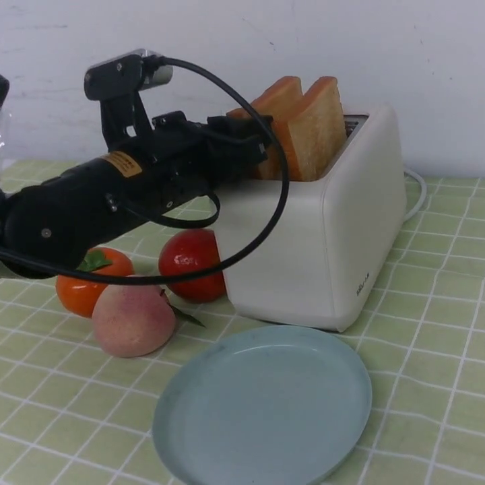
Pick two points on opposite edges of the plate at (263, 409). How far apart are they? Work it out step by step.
Real span ≈ 18.7 cm
Opposite edges: (157, 404), (371, 404)
Span in the image = 371 - 157 = 214 px
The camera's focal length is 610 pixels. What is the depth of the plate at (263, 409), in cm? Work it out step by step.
Distance from the camera = focal length × real span / span in the image = 610 × 18.7 / 214 = 53.3 cm
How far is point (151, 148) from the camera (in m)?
0.45
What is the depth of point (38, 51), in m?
1.02
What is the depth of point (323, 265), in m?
0.53
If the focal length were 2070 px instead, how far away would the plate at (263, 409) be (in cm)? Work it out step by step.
Distance from the camera = focal length × real span / span in the image = 2070 × 18.7 / 214 = 180.9 cm
